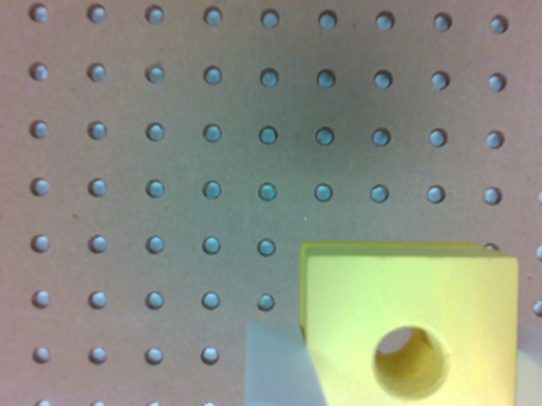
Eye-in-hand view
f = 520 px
> The spot at pixel <409, 107> — depth? A rough figure will do.
23 cm
> How far does the spot at pixel <73, 330> lie from the point of view of this shot? A rough figure will do.
24 cm
> Point to a yellow block.
<407, 296>
